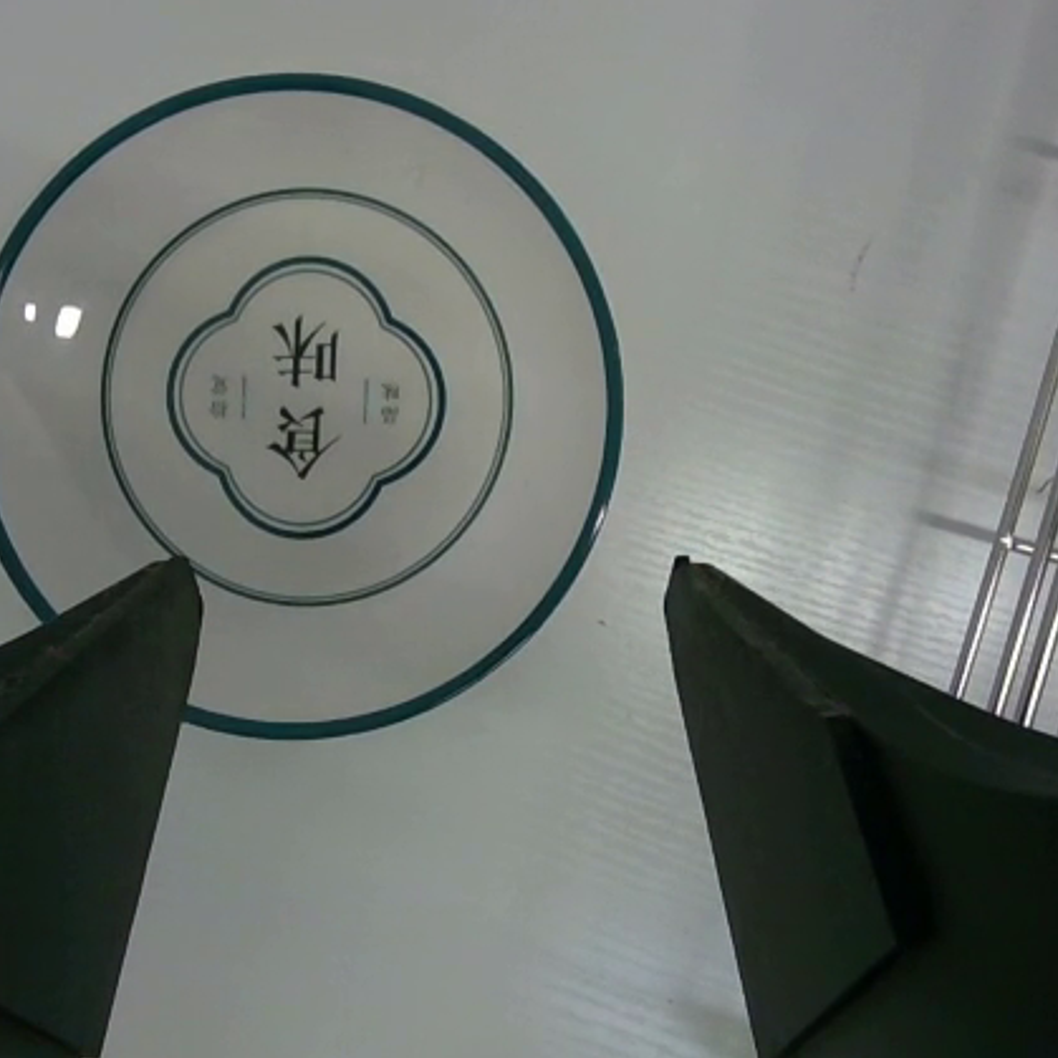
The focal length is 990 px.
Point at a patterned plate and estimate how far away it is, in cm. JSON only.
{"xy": [296, 347], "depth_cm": 28.5}
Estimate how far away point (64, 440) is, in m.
0.287
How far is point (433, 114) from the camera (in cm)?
28.5
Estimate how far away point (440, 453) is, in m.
0.282
